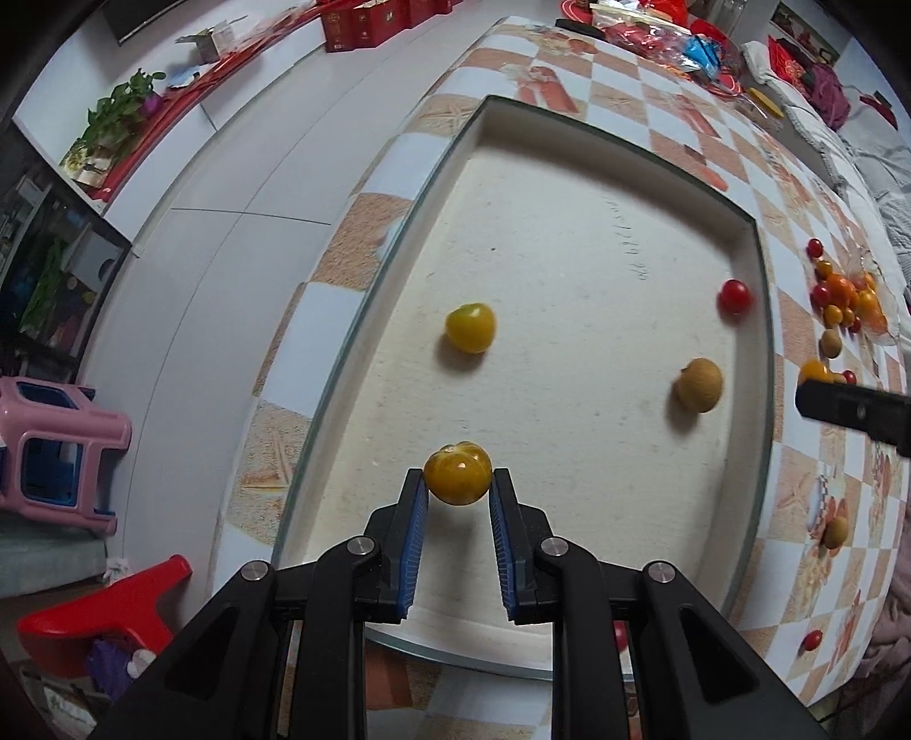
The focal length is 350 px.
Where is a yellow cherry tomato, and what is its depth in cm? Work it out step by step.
Location: (472, 322)
Edges: (445, 328), (495, 328)
Apparent size = 495 - 445 = 50 px
Physical size ≈ 2.2 cm
Distance = focal length * physical size / apparent size = 350 * 2.2 / 50 = 15.4 cm
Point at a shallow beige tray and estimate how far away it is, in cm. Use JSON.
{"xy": [602, 255], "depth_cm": 17.9}
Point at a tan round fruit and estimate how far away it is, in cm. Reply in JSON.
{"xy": [700, 383], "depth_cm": 14.3}
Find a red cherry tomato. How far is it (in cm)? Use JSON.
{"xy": [735, 296], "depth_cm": 16.8}
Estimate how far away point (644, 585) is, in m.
0.062
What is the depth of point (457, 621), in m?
0.135
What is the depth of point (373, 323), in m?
0.145
